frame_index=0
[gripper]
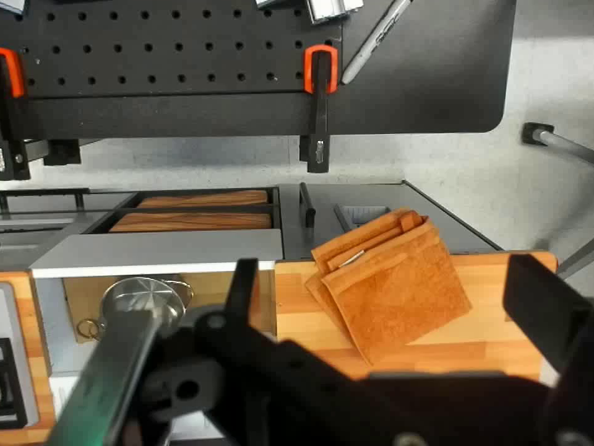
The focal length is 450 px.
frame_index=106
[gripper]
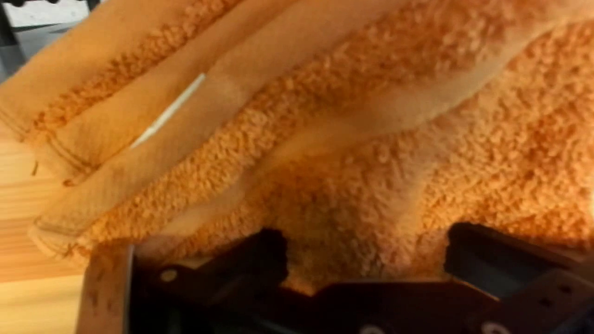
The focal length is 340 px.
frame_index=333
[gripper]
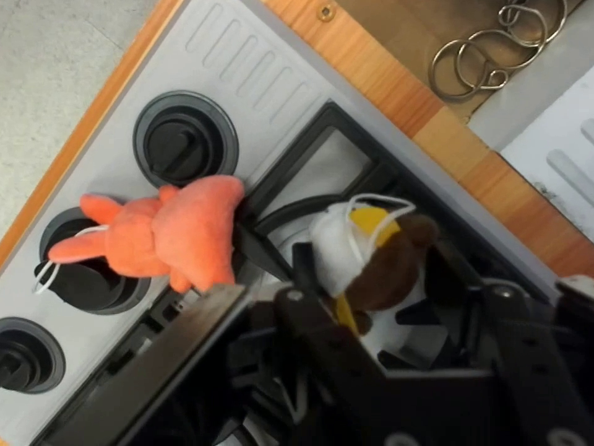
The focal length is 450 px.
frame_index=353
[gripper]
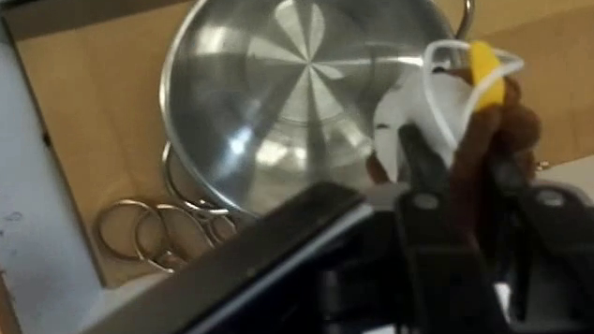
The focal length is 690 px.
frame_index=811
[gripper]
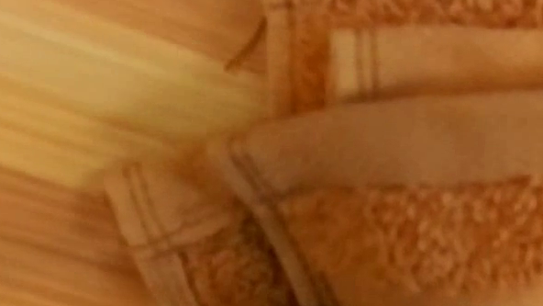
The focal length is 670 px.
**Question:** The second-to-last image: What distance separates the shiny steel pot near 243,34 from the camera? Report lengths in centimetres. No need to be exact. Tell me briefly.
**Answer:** 28 cm, roughly.

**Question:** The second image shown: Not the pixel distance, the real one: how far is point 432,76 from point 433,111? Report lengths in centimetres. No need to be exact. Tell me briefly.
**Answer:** Roughly 1 cm.

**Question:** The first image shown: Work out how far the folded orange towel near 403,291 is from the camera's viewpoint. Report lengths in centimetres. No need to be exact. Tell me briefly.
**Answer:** Its depth is about 62 cm.

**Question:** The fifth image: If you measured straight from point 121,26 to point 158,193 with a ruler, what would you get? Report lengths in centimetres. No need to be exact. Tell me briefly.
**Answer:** approx 4 cm

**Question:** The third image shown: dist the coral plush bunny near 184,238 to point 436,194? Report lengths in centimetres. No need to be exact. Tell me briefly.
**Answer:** Straight line: 11 cm.

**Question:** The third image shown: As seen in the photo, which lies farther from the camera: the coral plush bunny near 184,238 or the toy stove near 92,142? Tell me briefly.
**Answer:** It would be the toy stove.

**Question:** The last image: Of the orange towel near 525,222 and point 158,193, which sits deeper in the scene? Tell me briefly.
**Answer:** Point 158,193 sits farther back.

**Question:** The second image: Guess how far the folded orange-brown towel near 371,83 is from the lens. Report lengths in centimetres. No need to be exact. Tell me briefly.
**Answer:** The camera is 10 cm from the folded orange-brown towel near 371,83.

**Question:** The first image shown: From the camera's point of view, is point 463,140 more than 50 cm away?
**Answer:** yes

